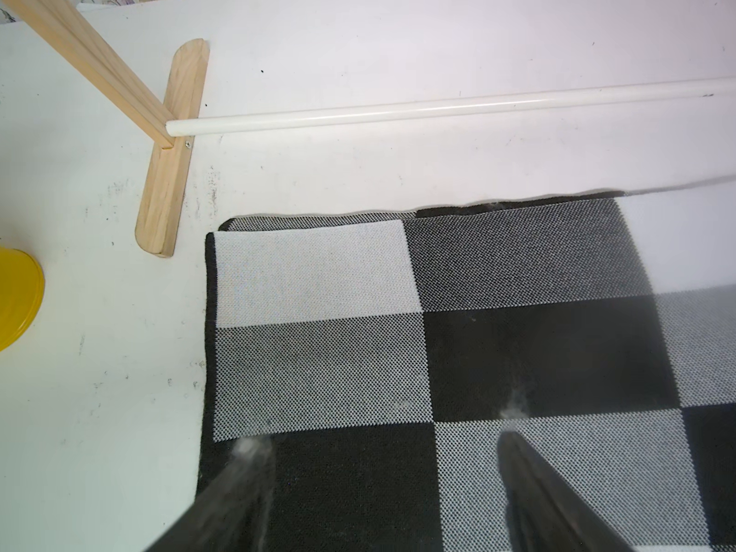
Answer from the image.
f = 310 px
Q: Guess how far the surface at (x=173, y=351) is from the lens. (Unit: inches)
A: 10.4 inches.
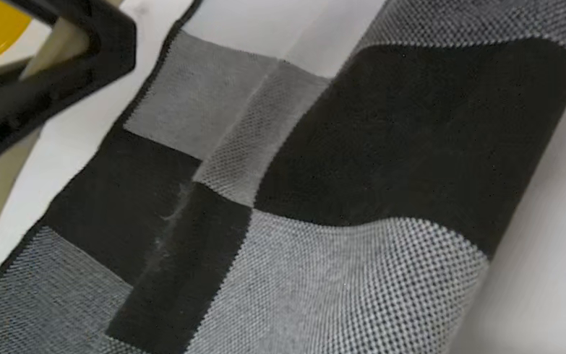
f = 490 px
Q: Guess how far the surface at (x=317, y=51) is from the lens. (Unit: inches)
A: 11.1 inches.
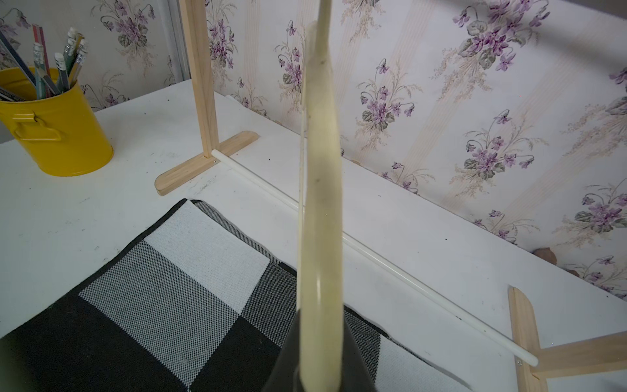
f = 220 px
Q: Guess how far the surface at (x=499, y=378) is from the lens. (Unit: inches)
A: 11.3 inches.
